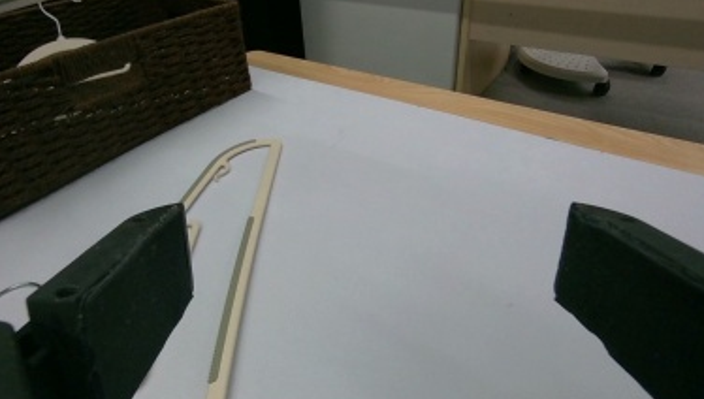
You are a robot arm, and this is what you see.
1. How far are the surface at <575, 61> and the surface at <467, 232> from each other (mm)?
1728
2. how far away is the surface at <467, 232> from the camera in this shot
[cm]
33.2
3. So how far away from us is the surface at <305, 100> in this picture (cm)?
53.1
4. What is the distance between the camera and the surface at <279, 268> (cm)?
31.5
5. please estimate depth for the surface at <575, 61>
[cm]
172.0
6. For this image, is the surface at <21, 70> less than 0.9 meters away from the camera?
yep
